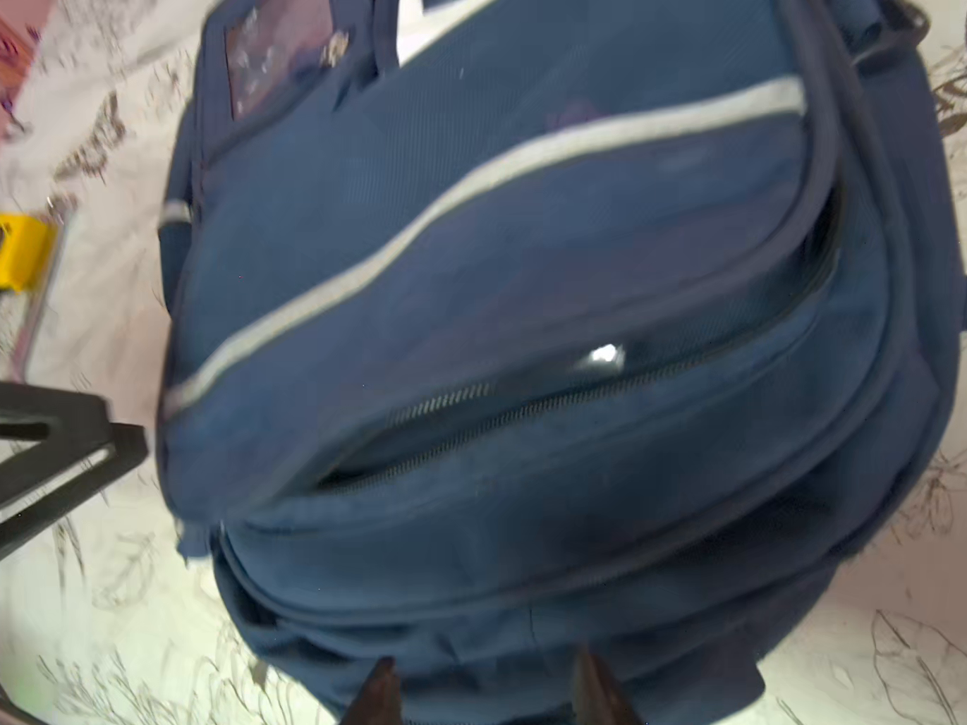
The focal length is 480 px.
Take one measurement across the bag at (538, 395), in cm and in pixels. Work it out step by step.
Actual size ≈ 25.9 cm
Endpoints: (164, 395), (953, 395)
Size in the image = 953 − 164 = 789 px
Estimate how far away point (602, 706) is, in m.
0.078
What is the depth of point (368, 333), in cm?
14.4
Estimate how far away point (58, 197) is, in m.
0.412
